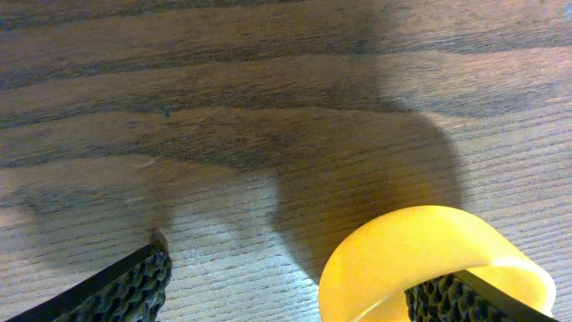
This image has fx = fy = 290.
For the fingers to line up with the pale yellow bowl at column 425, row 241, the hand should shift 0.037 meters to the right.
